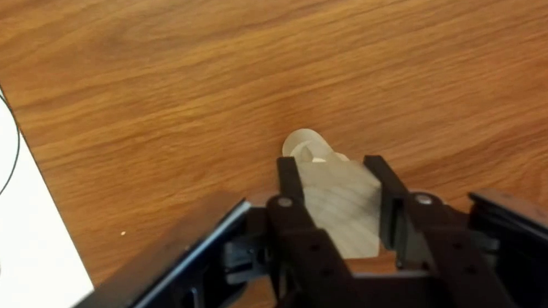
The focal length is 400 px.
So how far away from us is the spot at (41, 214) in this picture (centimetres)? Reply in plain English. Measured from the camera, the spot at (41, 214) is 101.1cm away.
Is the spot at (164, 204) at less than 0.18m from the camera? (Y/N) N
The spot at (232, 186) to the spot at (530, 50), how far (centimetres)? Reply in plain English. Between the spot at (232, 186) and the spot at (530, 50), the distance is 20.8cm.
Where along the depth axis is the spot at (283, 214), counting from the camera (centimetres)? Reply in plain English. In this image, the depth of the spot at (283, 214) is roughly 12.0cm.
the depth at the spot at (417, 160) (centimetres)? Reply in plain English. The depth of the spot at (417, 160) is 27.1cm.
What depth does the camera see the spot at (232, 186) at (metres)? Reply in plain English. Relative to the camera, the spot at (232, 186) sits at a depth of 0.265m.
